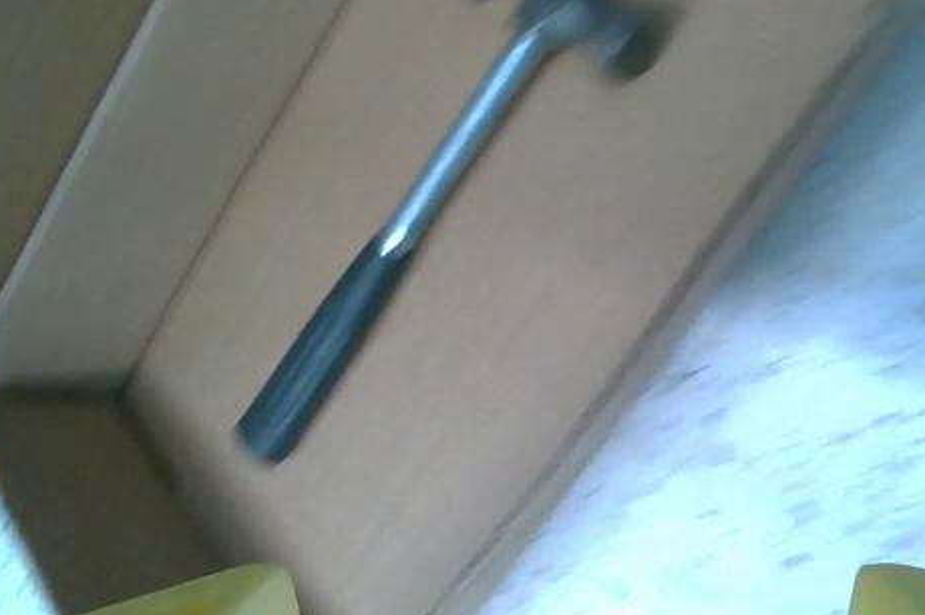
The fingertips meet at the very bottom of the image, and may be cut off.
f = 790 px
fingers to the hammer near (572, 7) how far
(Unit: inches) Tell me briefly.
The fingertips are 6.4 in from the hammer near (572, 7).
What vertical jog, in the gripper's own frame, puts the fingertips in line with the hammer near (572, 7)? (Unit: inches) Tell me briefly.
Move 2.1 in up.
